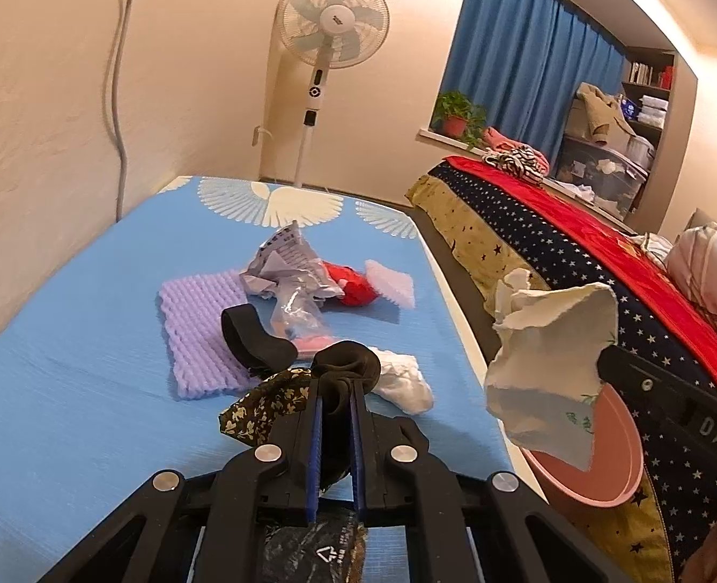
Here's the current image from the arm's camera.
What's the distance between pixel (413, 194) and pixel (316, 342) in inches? 46.0
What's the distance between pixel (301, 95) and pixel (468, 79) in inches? 50.5
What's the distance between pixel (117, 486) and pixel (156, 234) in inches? 12.9
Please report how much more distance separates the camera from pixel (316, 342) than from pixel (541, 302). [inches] 4.1
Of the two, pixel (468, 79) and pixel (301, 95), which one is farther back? pixel (468, 79)
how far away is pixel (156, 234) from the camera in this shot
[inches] 14.4
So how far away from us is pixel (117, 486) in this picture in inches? 5.0
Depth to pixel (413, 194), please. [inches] 51.7
